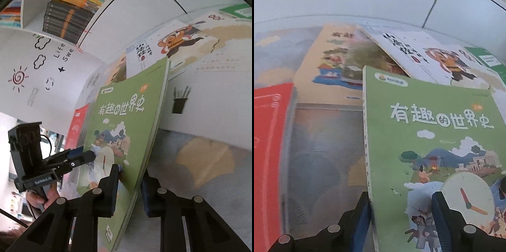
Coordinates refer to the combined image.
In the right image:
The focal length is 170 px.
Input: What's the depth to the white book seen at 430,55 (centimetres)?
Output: 27.1 cm
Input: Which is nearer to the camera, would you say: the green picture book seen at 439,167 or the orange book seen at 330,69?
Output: The green picture book
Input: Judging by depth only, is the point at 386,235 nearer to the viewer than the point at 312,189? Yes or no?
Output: Yes
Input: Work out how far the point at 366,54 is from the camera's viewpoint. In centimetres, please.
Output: 23.4 cm
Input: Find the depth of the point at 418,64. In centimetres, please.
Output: 23.7 cm
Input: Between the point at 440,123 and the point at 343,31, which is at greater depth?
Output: The point at 343,31
